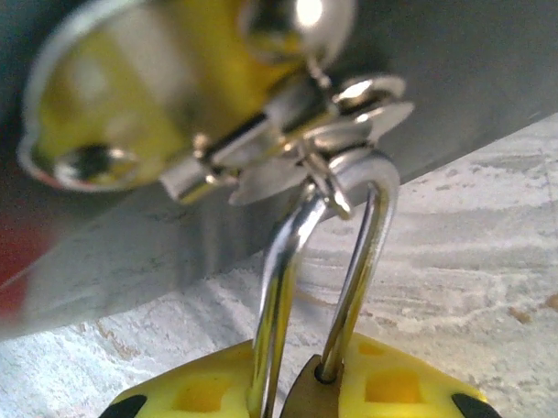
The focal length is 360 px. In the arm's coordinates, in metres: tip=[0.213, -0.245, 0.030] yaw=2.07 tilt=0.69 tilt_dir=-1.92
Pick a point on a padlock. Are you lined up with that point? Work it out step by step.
Padlock: pixel (309, 417)
Going straight down, the gripper lands at: (321, 339)
Gap right in the picture ≈ 0.016 m (measured parallel to the ground, though from here the point appears left of the landing spot)
Gap up in the picture ≈ -0.003 m
Picture right, in the arm's axes = (cos(yaw), sin(yaw)) = (cos(2.07), sin(2.07)) = (-0.479, 0.878)
Picture up, in the arm's axes = (-sin(yaw), cos(yaw)) = (-0.878, -0.479)
Move = gap right × picture right + gap up × picture up = 0.016 × (-0.479, 0.878) + (-0.003) × (-0.878, -0.479) = (-0.005, 0.015) m
Goal = tip + move = (0.213, -0.245) + (-0.005, 0.015) = (0.208, -0.230) m
Length of the move = √((-0.005)² + 0.015²) = 0.016 m
Lined up (within 0.02 m)? 0.016 < 0.02, so yes
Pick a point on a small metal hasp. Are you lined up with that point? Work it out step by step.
Small metal hasp: pixel (335, 183)
Going straight down, the gripper lands at: (321, 339)
Gap right in the picture ≈ 0.026 m
Gap up in the picture ≈ 0.038 m
Picture right, in the arm's axes = (cos(yaw), sin(yaw)) = (cos(2.07), sin(2.07)) = (-0.479, 0.878)
Picture up, in the arm's axes = (-sin(yaw), cos(yaw)) = (-0.878, -0.479)
Move = gap right × picture right + gap up × picture up = 0.026 × (-0.479, 0.878) + 0.038 × (-0.878, -0.479) = (-0.046, 0.005) m
Goal = tip + move = (0.213, -0.245) + (-0.046, 0.005) = (0.167, -0.240) m
Length of the move = √((-0.046)² + 0.005²) = 0.046 m
Lined up (within 0.02 m)? 0.046 ≥ 0.02, so no
